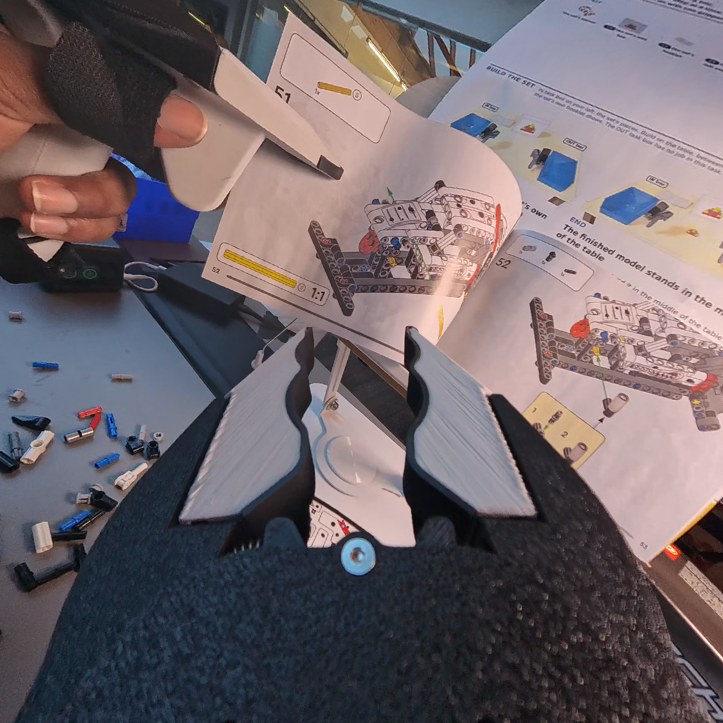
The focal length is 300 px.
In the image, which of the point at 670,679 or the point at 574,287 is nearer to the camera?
the point at 670,679

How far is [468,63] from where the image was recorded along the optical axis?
10.832 feet

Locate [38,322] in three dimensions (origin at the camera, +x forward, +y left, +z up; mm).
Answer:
(301, 320, 38)

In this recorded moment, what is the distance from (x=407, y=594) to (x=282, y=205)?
168 mm

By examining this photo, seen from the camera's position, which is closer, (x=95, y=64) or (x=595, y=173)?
(x=95, y=64)

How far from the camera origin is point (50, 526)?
0.19 m

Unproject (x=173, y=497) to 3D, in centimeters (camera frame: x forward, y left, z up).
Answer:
(6.5, 4.0, -2.9)

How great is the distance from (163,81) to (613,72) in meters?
0.31

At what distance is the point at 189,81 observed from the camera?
0.12 m

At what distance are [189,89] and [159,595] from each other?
0.545 feet

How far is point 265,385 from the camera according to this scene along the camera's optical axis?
9.7 cm

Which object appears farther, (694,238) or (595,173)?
(595,173)

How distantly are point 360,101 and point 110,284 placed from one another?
0.38m

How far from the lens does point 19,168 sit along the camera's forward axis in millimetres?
122

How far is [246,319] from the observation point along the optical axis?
476mm

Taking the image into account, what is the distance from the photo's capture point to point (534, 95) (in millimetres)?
236

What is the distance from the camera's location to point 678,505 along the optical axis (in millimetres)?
176
